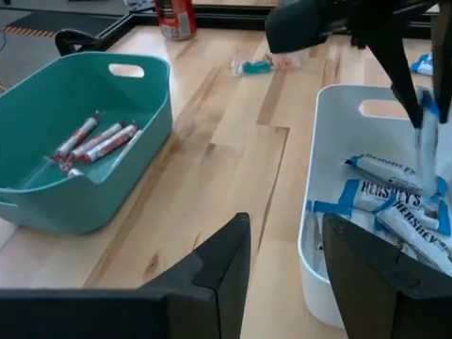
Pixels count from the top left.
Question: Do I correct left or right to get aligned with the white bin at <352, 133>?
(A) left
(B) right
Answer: B

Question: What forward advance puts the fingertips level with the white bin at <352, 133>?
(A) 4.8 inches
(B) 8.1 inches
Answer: B

